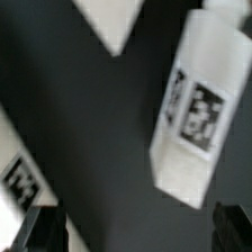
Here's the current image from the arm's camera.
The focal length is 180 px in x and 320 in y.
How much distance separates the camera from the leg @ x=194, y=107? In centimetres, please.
10.5
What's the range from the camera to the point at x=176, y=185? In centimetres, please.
11.4
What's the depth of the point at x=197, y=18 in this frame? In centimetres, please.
10.6
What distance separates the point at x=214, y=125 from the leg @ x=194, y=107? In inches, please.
0.6
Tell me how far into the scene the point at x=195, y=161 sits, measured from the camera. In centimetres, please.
11.1
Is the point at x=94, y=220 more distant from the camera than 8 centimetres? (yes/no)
Yes
